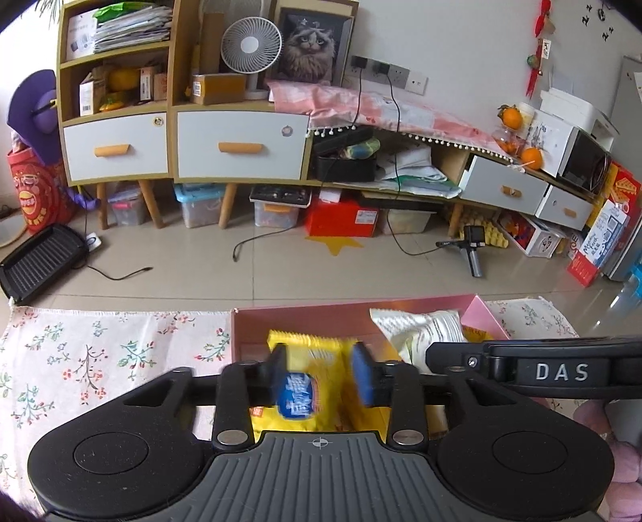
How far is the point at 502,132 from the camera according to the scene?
103.1cm

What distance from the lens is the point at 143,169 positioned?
732 millimetres

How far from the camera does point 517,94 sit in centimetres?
96.0

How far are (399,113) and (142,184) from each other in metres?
0.827

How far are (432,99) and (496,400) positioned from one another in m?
1.258

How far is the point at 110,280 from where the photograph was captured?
2.286ft

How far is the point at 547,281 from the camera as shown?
3.631 feet

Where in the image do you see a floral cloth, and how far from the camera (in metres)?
(100, 353), 0.215 metres

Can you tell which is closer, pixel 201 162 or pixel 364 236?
pixel 201 162

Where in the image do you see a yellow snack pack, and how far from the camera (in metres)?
(311, 361), 0.135 metres

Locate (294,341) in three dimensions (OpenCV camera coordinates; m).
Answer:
(-0.013, 0.030, 0.140)

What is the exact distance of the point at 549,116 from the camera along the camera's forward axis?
903 mm

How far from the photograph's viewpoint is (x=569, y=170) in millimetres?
921

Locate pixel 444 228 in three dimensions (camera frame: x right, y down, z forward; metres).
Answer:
(0.526, -0.212, 1.193)

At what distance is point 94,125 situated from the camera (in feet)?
1.935

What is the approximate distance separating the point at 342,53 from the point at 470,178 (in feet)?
2.045

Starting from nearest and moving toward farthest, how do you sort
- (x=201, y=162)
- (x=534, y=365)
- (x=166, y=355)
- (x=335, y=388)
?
(x=534, y=365), (x=335, y=388), (x=166, y=355), (x=201, y=162)

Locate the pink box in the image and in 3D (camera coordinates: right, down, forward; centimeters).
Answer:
[301, 321], at (-1.7, 3.7, 25.0)

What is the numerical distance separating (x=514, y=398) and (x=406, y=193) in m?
0.917

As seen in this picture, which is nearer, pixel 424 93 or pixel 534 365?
pixel 534 365
